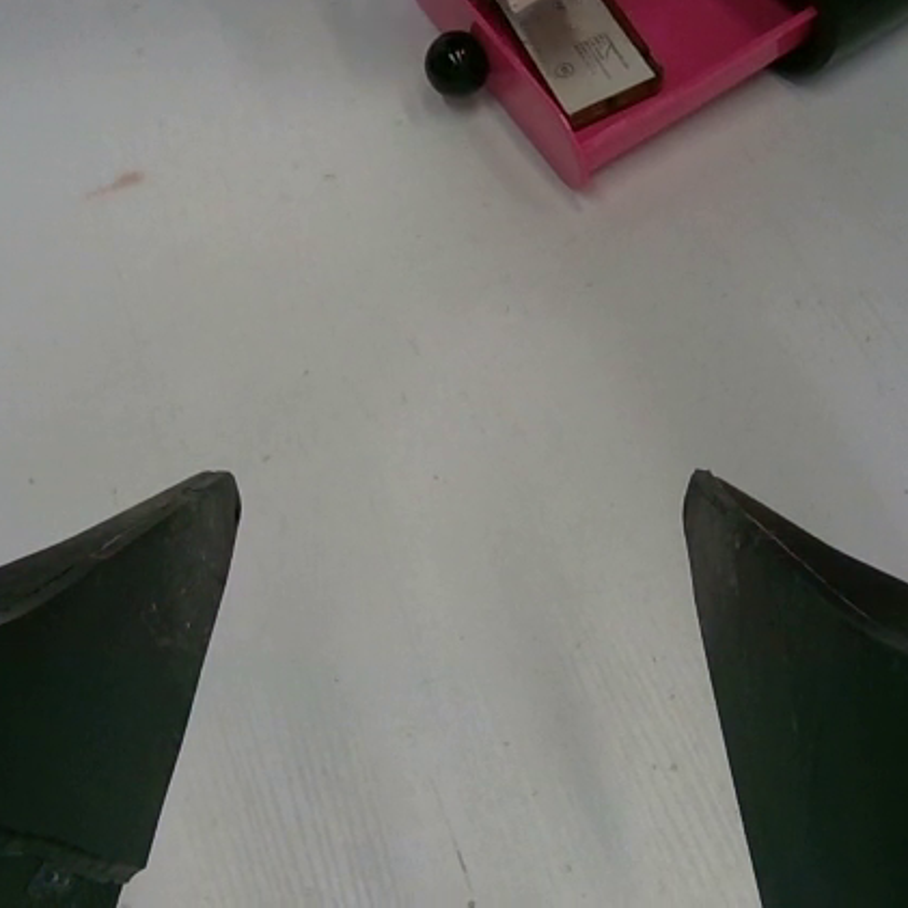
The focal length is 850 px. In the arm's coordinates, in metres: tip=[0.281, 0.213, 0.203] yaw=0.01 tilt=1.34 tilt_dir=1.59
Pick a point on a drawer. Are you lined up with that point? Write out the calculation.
Drawer: pixel (710, 35)
Spot straight below the gripper: (499, 662)
Error right in the picture ≈ 0.103 m
Error up in the picture ≈ 0.290 m
Picture right, in the arm's axes = (cos(yaw), sin(yaw)) = (cos(0.01), sin(0.01)) = (1.000, 0.010)
Picture up, in the arm's axes = (-sin(yaw), cos(yaw)) = (-0.010, 1.000)
Move = error right × picture right + error up × picture up = 0.103 × (1.000, 0.010) + 0.290 × (-0.010, 1.000) = (0.100, 0.291) m
Goal = tip + move = (0.281, 0.213) + (0.100, 0.291) = (0.381, 0.504) m
Distance to move = √(0.100² + 0.291²) = 0.308 m
Lined up (within 0.02 m)? 0.308 ≥ 0.02, so no
